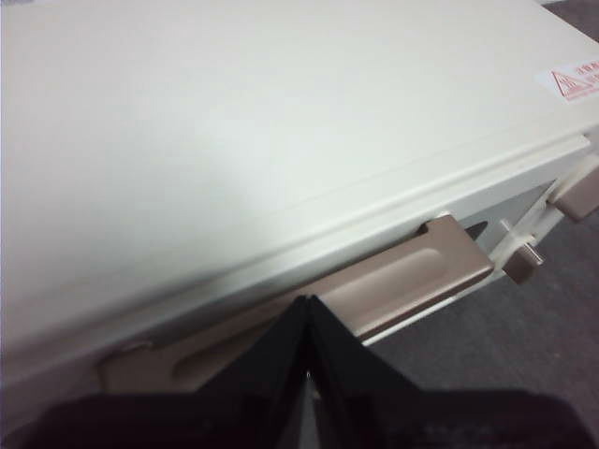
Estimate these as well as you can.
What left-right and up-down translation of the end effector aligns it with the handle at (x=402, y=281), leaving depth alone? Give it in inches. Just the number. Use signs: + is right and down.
(+1.2, -0.2)
